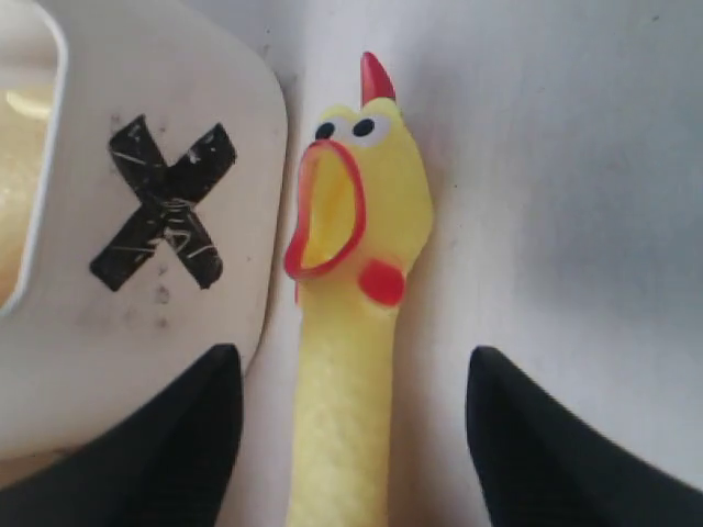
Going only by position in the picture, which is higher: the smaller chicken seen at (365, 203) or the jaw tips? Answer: The smaller chicken seen at (365, 203).
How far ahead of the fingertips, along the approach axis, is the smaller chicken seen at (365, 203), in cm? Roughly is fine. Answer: 3 cm.
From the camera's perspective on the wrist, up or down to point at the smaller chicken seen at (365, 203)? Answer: Up.
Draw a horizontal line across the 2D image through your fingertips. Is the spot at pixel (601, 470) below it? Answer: Yes.
